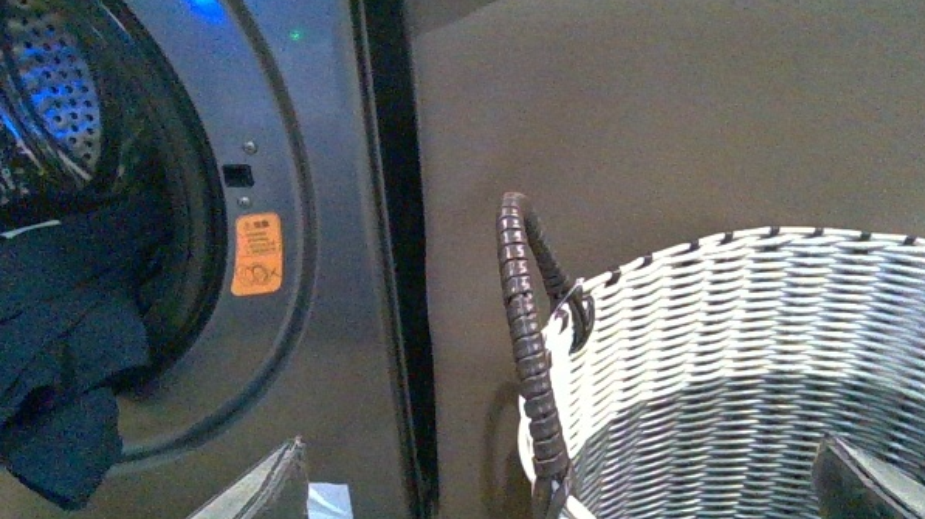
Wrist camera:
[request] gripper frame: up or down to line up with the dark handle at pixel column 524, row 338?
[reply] down
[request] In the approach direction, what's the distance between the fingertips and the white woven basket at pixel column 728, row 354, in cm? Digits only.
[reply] 30.6
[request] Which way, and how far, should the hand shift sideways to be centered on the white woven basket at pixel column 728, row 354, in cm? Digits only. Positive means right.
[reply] +16.4
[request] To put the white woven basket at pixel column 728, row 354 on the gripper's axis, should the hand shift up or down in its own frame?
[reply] down
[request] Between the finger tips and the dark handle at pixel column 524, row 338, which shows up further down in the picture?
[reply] The finger tips.
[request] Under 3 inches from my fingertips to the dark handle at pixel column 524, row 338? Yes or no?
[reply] No.
